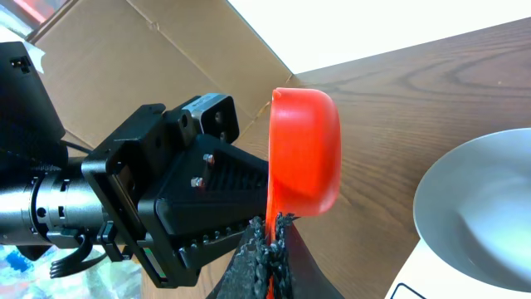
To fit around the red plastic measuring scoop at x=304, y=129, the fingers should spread 0.027 metres.
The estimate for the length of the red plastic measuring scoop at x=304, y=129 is 0.048 metres.
